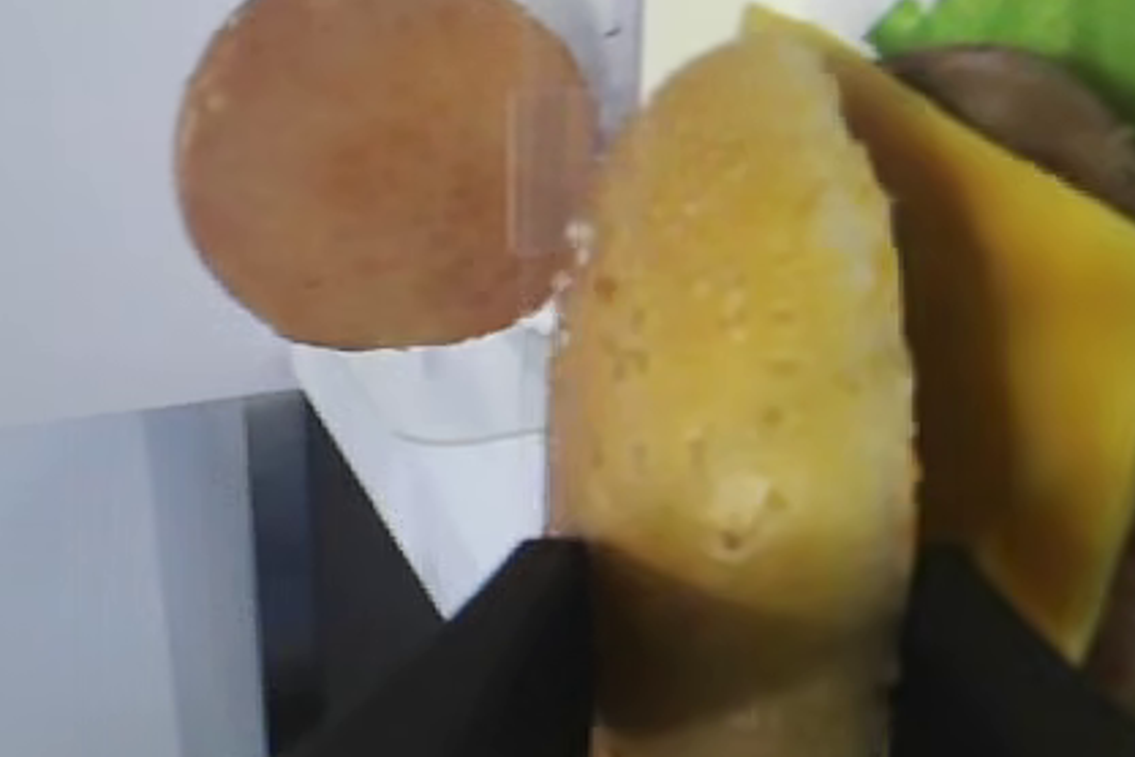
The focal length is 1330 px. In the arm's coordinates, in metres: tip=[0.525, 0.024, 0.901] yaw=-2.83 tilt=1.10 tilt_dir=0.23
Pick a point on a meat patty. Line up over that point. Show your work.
Meat patty: pixel (1049, 134)
Going straight down, the gripper lands at: (754, 610)
Offset right in the picture ≈ -0.009 m (measured parallel to the ground, though from here the point appears right of the landing spot)
Offset up in the picture ≈ 0.041 m
Picture right, in the arm's axes = (cos(yaw), sin(yaw)) = (cos(-2.83), sin(-2.83)) = (-0.952, -0.307)
Picture up, in the arm's axes = (-sin(yaw), cos(yaw)) = (0.307, -0.952)
Move = offset right × picture right + offset up × picture up = -0.009 × (-0.952, -0.307) + 0.041 × (0.307, -0.952) = (0.021, -0.036) m
Target = tip + move = (0.525, 0.024) + (0.021, -0.036) = (0.546, -0.012) m
Length of the move = √(0.021² + (-0.036)²) = 0.042 m
Lined up already (within 0.02 m)? 0.042 ≥ 0.02, so no
